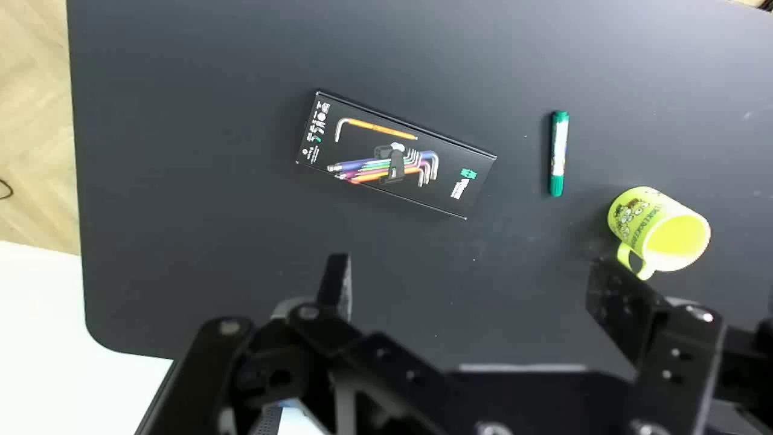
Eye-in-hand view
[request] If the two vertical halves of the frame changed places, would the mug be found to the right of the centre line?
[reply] no
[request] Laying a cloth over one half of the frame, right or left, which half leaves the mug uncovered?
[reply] left
